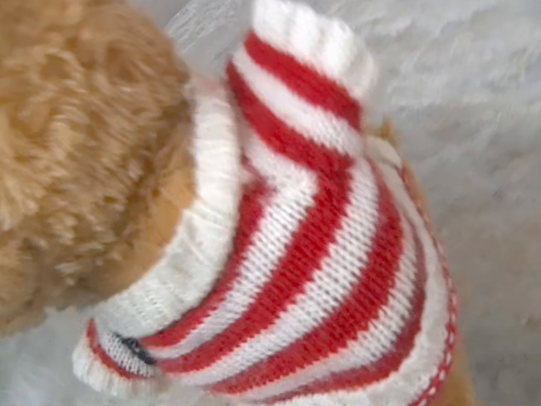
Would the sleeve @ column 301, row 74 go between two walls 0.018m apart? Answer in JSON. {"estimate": false}
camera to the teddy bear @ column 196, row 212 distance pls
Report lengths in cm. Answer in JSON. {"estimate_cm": 13.3}
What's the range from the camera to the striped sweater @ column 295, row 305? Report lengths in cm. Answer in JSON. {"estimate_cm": 13.1}
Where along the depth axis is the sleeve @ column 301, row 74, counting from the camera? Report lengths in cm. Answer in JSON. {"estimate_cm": 13.9}
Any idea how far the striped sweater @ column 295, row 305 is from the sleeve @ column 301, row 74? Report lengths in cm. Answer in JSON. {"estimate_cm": 5.2}
